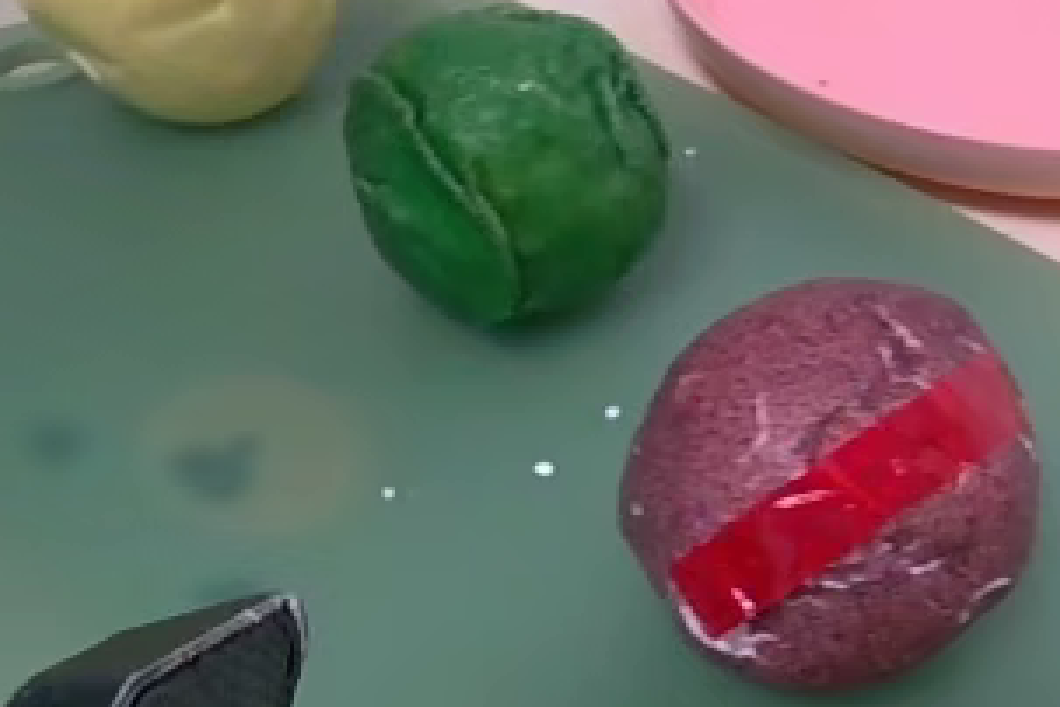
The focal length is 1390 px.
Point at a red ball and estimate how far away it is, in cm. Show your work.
Location: (830, 470)
Endpoints: (670, 597), (1002, 363)
Span in the image = sqrt((1002 - 670)**2 + (597 - 363)**2) = 406 px
Real span ~ 5.8 cm
Distance = focal length * real span / span in the image = 1390 * 5.8 / 406 = 19.9 cm
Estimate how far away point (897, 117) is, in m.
0.318
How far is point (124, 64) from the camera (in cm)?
28.9
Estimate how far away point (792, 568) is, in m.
0.187
